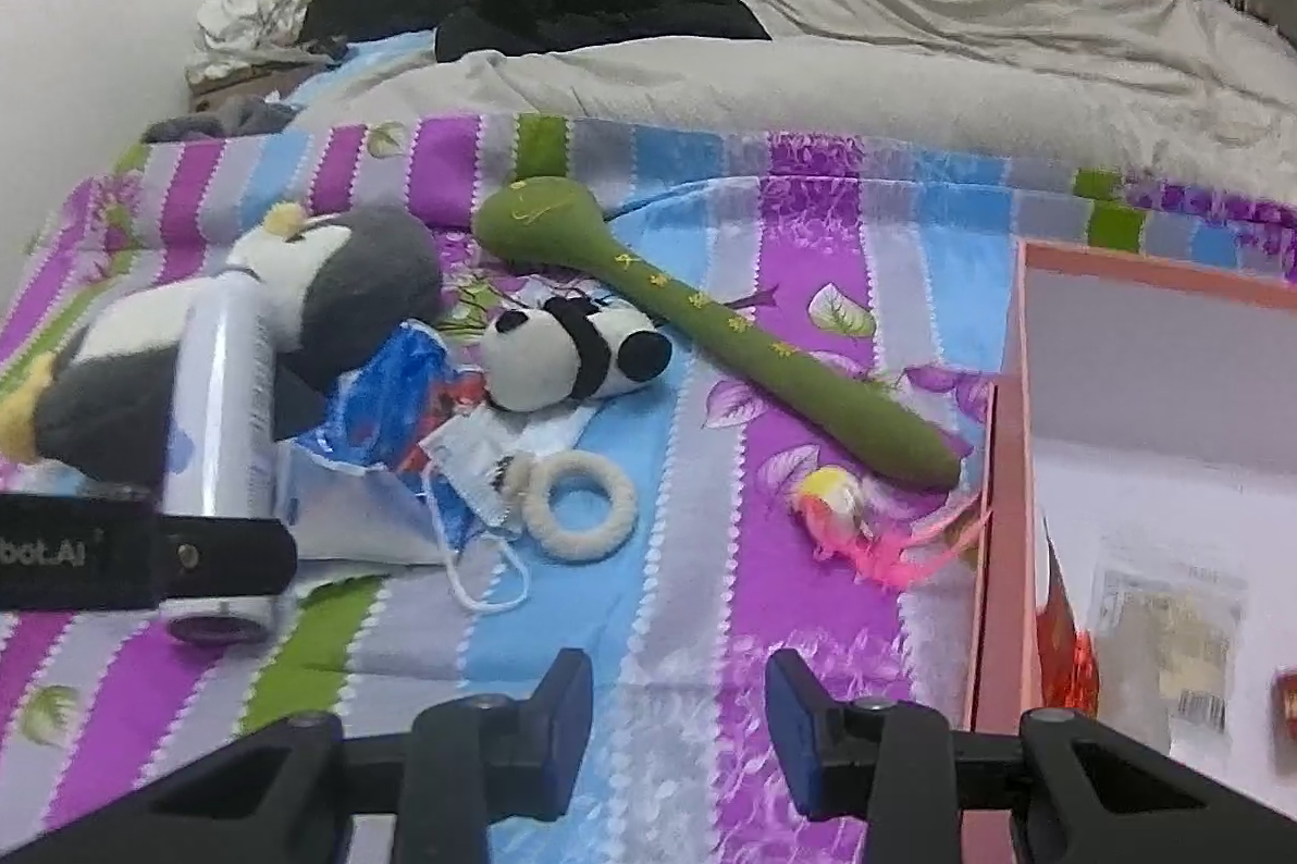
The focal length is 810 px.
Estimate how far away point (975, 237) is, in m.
0.560
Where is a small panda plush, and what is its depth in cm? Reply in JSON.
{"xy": [569, 349], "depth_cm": 44.6}
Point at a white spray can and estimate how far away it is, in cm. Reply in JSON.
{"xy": [219, 423], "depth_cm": 37.1}
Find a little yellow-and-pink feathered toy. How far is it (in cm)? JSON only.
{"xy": [829, 502], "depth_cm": 36.9}
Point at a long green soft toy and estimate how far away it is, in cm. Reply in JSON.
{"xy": [545, 217], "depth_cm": 58.1}
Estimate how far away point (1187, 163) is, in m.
0.569
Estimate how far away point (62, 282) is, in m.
0.723
